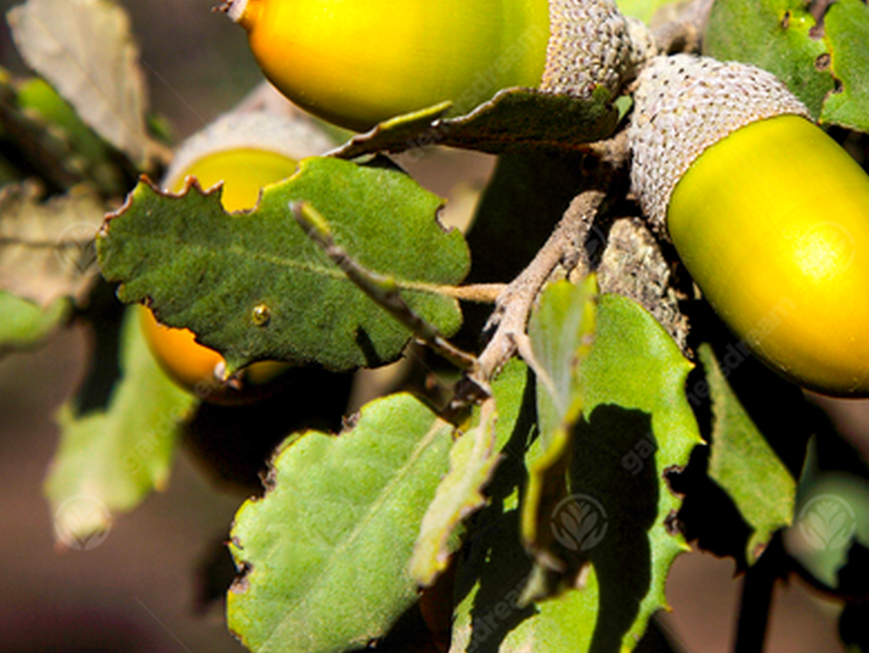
is the green oak leaf located at column 588, row 524 closer than 20 cm to the camera
Answer: yep
Roughly how far is the green oak leaf located at column 588, row 524 from pixel column 528, row 110 in the actual scene in cm?
Answer: Around 2.8 cm, point to point.
Where along the depth axis is pixel column 345, row 12, counting from the camera in cm?
Answer: The depth is 9.8 cm.
Find the depth of pixel column 528, row 110. In cm, please.
Answer: Roughly 9.7 cm from the viewpoint.
Based on this photo, what's the distance between pixel column 427, row 450 and the acorn cap located at column 693, row 119 in cm?
Answer: Around 2.9 cm.
How far is pixel column 345, row 12 away from pixel column 753, row 488 in cm?
Answer: Somewhere around 4.8 cm.
Tell me the distance from the viewpoint to the acorn cap located at column 693, row 119. In cm, please.
Answer: Looks like 10.4 cm.
Would you say pixel column 753, row 488 lies more than 20 cm from where the camera is?
Answer: nope
